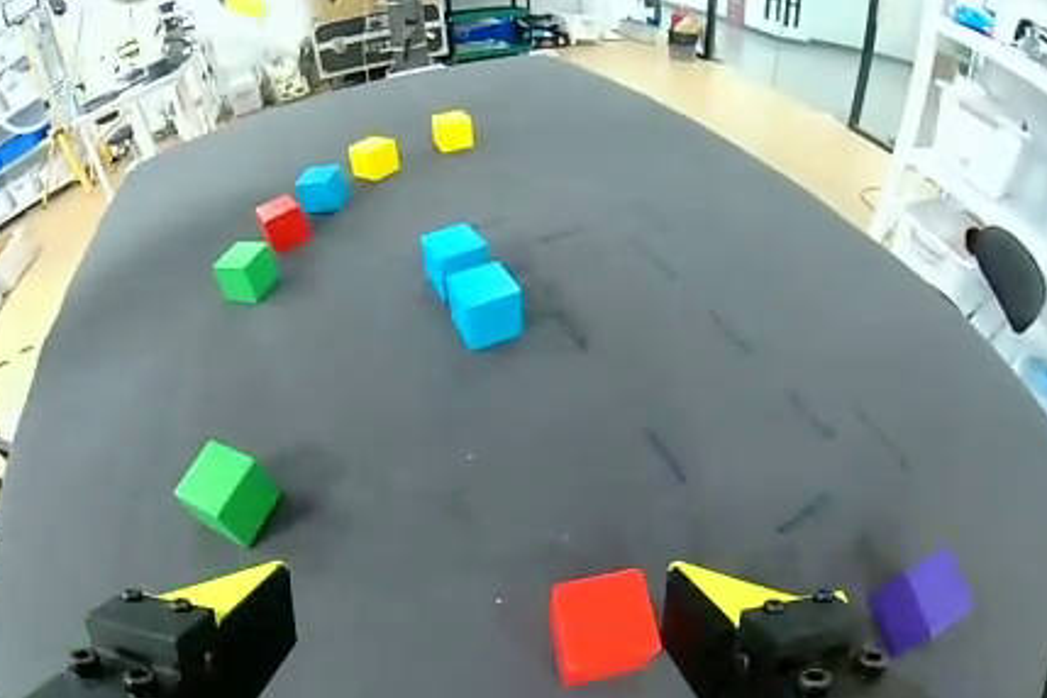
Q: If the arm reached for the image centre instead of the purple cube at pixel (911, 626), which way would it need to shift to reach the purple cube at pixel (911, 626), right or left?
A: Right
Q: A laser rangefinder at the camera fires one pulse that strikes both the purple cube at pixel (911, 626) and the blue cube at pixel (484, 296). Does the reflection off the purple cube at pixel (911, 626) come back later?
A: No
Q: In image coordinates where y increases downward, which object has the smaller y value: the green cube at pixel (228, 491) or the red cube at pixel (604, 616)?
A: The green cube
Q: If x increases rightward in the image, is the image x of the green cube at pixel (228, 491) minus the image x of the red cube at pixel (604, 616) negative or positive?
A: Negative
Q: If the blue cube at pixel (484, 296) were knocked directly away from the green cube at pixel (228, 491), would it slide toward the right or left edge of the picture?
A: Right
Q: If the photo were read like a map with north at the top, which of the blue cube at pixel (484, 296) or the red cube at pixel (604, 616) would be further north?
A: The blue cube
